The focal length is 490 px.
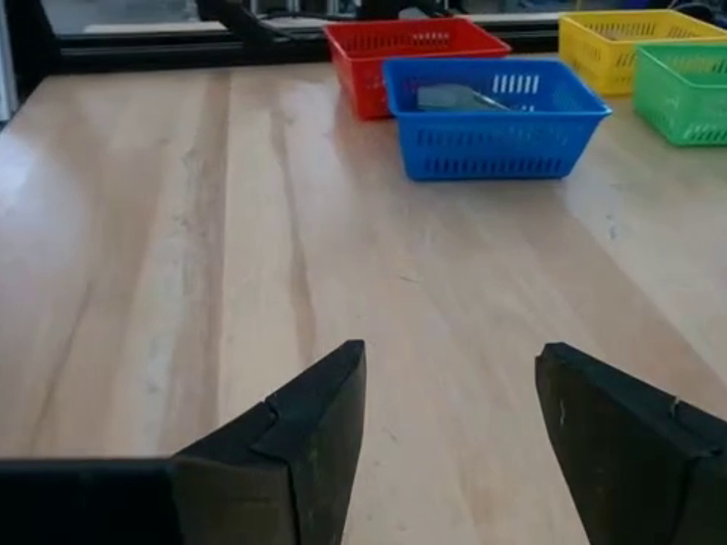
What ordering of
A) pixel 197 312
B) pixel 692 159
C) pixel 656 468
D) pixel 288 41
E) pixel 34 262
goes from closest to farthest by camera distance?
pixel 656 468
pixel 197 312
pixel 34 262
pixel 692 159
pixel 288 41

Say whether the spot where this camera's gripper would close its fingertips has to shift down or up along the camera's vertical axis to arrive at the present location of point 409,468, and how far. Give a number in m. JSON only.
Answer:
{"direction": "down", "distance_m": 0.059}

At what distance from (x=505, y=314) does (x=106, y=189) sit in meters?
0.286

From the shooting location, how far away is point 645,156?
0.394 meters

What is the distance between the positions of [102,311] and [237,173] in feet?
0.489

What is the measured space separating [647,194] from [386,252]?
0.205m

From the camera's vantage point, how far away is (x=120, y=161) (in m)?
0.391

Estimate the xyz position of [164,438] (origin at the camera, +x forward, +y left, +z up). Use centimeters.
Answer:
(21.1, 8.2, -6.9)

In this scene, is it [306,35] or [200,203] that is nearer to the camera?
[200,203]

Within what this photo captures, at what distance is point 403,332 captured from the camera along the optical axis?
253 millimetres

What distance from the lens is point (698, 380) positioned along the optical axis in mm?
224

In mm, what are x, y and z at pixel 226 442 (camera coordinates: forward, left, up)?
(64, 17, -22)

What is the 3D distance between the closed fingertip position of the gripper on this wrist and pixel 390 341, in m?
0.141

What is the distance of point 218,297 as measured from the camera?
0.275 metres

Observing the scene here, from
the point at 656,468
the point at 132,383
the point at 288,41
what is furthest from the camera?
the point at 288,41

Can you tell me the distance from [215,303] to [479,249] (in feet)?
0.516

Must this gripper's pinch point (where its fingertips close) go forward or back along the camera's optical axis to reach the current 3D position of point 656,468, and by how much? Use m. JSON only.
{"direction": "back", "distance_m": 0.046}

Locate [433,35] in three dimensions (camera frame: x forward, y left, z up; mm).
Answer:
(512, -74, 247)

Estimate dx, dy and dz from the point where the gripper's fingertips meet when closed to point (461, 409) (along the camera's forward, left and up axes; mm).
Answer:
(109, -25, -42)

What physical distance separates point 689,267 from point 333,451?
0.294 metres

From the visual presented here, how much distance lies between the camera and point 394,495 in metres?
0.189

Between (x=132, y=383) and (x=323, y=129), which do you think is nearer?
(x=132, y=383)

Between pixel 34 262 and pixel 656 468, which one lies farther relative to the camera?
pixel 34 262

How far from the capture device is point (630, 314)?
0.258 metres

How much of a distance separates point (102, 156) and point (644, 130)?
1.512 feet

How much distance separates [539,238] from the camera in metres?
0.311

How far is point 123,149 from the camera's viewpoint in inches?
16.00
